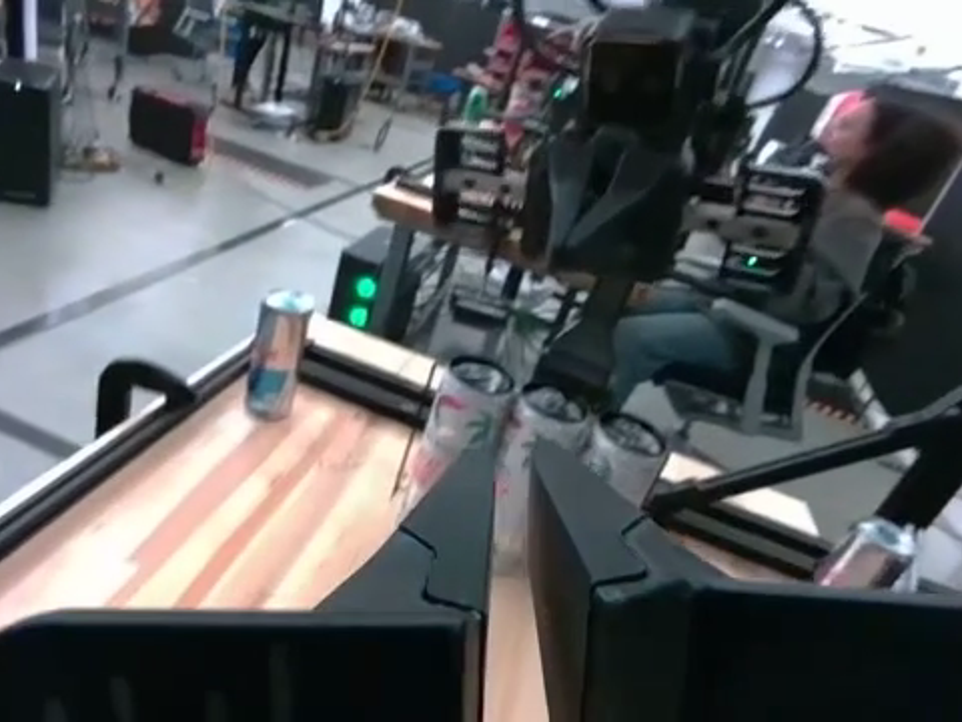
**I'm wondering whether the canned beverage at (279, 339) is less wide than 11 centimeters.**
yes

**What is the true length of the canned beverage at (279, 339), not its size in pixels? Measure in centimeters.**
About 14.4 centimeters.

